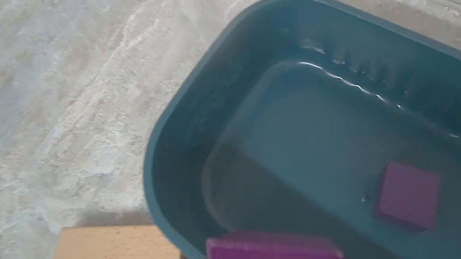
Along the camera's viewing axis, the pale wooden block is 8.7 inches out.
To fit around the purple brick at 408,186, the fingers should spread 1.3 inches.
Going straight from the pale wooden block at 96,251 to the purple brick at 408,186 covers 8.2 inches.
